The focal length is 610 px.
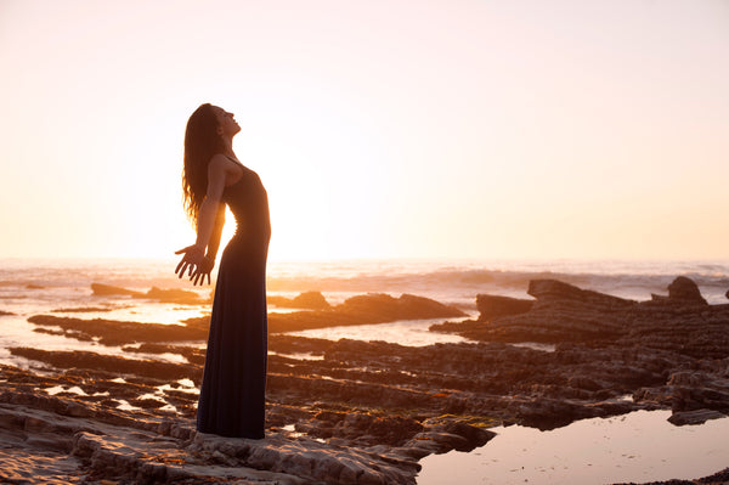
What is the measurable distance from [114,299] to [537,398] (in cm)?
4251

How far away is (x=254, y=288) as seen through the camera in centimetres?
566

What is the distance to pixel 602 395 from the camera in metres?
12.5

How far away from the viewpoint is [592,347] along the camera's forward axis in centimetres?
1973

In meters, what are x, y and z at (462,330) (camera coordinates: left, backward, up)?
(-4.35, -27.11, -3.89)

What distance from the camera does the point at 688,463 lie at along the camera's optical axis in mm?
7590

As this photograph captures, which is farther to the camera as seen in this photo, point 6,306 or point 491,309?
point 6,306

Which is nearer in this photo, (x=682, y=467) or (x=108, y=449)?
(x=108, y=449)

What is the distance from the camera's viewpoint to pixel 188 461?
4.96 meters

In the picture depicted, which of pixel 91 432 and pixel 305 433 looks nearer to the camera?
pixel 91 432

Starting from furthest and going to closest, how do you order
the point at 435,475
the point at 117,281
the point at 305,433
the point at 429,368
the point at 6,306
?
the point at 117,281
the point at 6,306
the point at 429,368
the point at 305,433
the point at 435,475

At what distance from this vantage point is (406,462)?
7438mm

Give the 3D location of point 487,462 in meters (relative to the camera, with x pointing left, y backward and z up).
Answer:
(-1.59, -7.86, -2.84)

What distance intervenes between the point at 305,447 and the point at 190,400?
7.54m

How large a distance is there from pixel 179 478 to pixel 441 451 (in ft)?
15.2

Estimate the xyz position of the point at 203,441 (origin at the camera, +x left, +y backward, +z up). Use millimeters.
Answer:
(1448, -5477, -1792)

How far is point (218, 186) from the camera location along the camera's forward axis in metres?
5.21

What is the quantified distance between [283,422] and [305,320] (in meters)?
18.9

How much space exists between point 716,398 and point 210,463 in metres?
10.2

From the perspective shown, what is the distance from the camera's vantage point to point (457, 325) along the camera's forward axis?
28.5 m

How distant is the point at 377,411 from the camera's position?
39.1ft

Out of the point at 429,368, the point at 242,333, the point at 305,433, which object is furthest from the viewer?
the point at 429,368

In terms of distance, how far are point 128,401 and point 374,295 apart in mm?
24481
